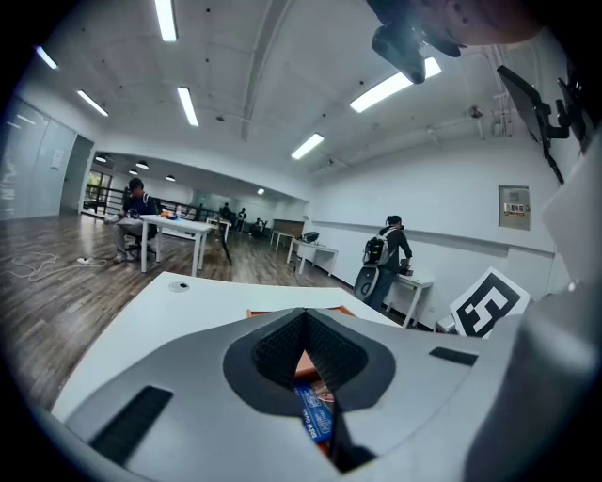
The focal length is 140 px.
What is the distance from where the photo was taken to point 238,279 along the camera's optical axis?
2139 millimetres

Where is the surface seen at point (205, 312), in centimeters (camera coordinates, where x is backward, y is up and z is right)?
(-28.9, -18.2, -24.2)

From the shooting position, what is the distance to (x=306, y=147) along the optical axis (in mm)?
2715

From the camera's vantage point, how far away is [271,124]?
288.8cm

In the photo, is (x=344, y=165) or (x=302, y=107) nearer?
(x=302, y=107)

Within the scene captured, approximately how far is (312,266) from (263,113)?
13.896 feet

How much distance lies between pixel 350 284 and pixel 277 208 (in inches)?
170.96

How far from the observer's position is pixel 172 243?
8.761 ft

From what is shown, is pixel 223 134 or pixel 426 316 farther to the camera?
pixel 223 134

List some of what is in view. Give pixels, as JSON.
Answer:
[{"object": "blue packet", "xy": [315, 414]}]

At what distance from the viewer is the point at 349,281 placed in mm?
3139

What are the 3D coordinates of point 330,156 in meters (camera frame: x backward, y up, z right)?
(-3.270, 2.077, 0.690)

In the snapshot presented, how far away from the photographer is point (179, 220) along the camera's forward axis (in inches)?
63.92

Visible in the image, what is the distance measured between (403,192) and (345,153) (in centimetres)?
188.3

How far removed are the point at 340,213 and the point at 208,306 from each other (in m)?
3.713

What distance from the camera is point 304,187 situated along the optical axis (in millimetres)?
4840

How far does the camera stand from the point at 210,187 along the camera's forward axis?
15.540 feet

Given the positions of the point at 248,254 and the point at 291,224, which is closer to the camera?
the point at 248,254
